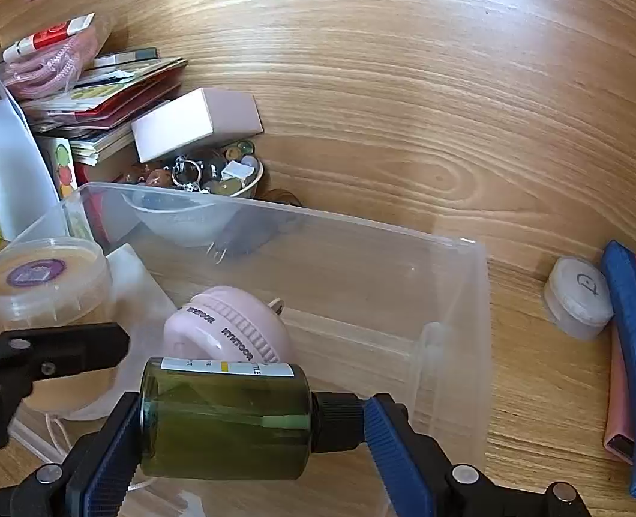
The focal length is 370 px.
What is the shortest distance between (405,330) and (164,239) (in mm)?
177

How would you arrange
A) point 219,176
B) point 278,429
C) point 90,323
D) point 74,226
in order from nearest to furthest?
point 278,429 → point 90,323 → point 74,226 → point 219,176

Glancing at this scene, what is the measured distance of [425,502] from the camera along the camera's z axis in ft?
0.209

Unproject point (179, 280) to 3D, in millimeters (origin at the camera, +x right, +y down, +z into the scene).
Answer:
(-99, 15, 254)

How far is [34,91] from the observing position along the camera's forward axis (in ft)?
0.684

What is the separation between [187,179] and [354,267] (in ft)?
0.443

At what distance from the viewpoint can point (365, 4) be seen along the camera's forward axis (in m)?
0.213

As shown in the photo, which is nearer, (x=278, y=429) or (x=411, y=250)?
(x=278, y=429)

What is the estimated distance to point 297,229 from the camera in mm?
198

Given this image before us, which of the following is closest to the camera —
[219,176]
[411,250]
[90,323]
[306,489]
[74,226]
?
[90,323]

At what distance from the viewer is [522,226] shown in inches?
10.50

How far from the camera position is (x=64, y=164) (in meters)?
0.224

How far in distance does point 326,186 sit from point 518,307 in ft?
0.598

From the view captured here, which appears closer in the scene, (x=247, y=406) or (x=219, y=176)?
(x=247, y=406)

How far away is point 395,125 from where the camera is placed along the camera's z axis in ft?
0.858

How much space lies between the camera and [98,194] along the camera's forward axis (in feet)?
0.739

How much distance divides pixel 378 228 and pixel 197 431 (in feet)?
0.420

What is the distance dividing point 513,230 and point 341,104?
0.543ft

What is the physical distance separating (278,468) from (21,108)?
0.999 feet

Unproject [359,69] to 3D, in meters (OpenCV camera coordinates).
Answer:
(0.035, -0.137, 0.244)

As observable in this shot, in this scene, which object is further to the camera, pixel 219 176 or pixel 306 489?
pixel 219 176

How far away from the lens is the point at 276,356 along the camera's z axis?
14.0cm

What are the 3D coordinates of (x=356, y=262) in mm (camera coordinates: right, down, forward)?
(21, 2, 200)
